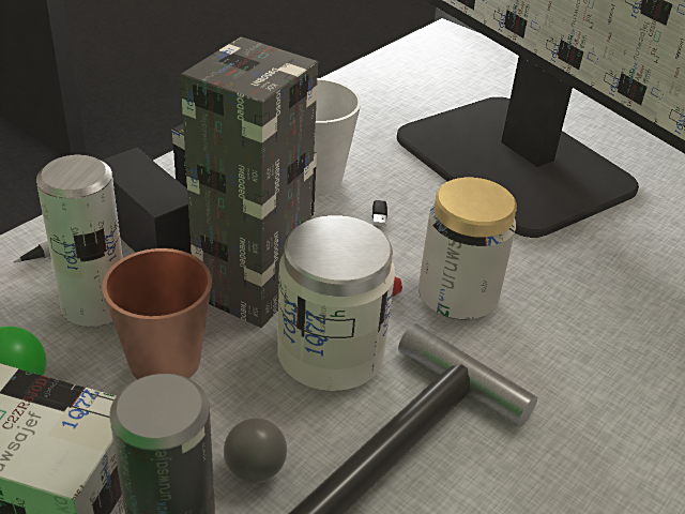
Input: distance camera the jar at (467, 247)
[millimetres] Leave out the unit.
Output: 681
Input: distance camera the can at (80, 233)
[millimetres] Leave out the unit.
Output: 639
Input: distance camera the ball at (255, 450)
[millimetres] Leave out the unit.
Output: 571
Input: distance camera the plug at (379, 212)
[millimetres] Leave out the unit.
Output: 831
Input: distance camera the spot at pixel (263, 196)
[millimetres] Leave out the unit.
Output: 633
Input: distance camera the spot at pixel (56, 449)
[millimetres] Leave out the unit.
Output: 523
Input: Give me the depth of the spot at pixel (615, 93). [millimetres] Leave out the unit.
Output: 779
